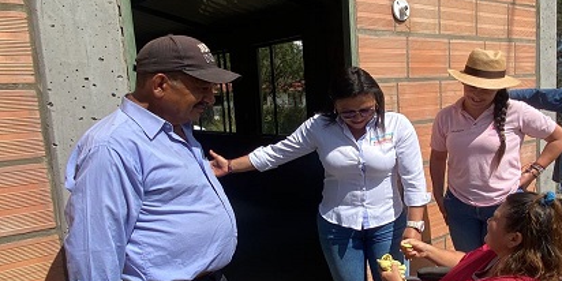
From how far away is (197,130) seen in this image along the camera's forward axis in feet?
29.6

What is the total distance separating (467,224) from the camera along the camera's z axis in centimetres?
276

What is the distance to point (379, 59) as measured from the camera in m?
3.13

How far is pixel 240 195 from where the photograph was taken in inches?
313

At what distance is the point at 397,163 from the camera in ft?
8.19

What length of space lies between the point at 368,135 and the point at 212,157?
0.78m

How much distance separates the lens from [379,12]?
10.2 ft

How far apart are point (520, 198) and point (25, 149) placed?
72.7 inches

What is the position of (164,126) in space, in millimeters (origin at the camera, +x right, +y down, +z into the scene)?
(-366, -46, 1730)

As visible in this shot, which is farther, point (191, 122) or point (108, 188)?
point (191, 122)

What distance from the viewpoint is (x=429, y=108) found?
11.4 feet

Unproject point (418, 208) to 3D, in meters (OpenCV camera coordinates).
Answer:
(0.70, 0.34, 2.45)

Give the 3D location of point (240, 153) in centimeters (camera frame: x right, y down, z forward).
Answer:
(-59, 21, 820)

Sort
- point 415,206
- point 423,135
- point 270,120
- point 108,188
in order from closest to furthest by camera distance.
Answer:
1. point 108,188
2. point 415,206
3. point 423,135
4. point 270,120

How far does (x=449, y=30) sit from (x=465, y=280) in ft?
6.99

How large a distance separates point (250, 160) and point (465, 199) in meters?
1.24

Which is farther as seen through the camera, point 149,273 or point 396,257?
point 396,257

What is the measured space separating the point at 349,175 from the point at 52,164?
124 centimetres

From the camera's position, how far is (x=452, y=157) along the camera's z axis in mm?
2752

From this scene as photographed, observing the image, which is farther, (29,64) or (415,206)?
(415,206)

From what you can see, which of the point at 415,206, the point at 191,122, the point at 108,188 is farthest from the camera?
the point at 415,206

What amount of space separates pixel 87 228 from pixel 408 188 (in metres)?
1.52

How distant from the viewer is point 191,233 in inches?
67.8
